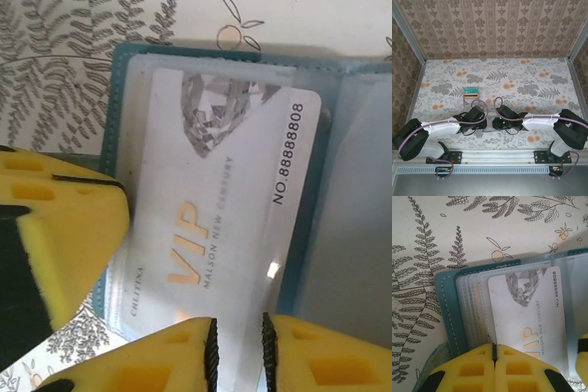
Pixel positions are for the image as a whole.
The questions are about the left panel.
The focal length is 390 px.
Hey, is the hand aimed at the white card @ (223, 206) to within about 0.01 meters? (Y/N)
N.
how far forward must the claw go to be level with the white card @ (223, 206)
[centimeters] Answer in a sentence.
Counting only the direction the gripper points, the white card @ (223, 206) is ahead of the jaw tips by 2.5 centimeters.
